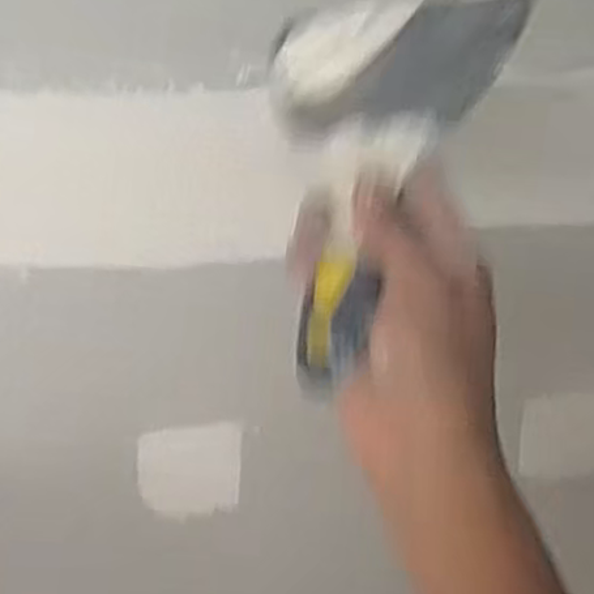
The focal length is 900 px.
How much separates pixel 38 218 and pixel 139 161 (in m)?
0.10

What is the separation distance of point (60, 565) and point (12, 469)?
0.404ft

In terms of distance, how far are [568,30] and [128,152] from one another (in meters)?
0.44

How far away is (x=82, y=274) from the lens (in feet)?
2.69

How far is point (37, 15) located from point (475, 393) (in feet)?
1.75

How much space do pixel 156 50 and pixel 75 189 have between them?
14.2 cm

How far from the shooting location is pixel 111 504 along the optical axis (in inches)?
37.55

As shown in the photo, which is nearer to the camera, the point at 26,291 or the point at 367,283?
the point at 367,283

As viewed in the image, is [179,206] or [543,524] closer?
[179,206]

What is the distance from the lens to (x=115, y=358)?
0.87m

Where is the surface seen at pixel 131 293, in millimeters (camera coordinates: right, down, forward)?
(-154, -4, 831)

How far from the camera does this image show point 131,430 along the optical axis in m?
0.92

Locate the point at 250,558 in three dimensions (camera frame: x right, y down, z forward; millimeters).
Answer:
(-51, 281, 975)

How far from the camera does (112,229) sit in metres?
0.81

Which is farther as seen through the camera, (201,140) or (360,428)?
(201,140)

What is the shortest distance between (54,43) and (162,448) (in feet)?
1.28

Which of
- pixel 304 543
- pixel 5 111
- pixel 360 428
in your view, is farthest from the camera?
pixel 304 543

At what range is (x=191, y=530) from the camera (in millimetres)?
975

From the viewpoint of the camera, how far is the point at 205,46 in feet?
2.49

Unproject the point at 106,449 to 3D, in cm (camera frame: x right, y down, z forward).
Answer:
(-19.7, 15.8, 92.9)

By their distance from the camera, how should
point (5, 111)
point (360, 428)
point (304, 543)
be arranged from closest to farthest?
point (360, 428)
point (5, 111)
point (304, 543)

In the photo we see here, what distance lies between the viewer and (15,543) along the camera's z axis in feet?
3.10

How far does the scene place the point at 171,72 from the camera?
30.12 inches
